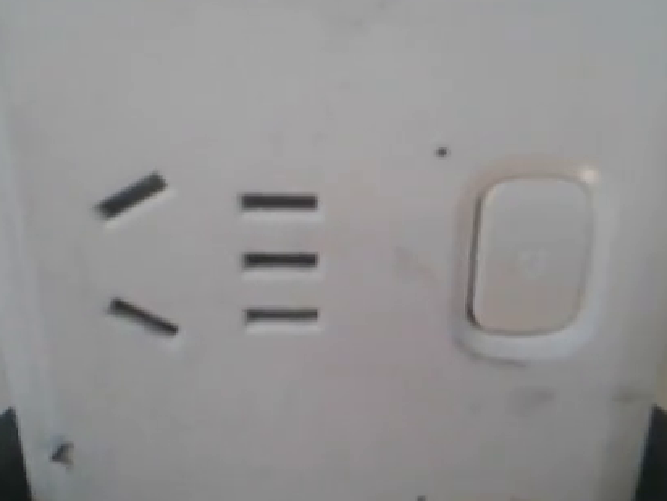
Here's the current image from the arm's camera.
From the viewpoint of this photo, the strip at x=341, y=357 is 74 mm away.
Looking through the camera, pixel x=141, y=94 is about 63 mm away.
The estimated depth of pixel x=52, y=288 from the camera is 71 mm.
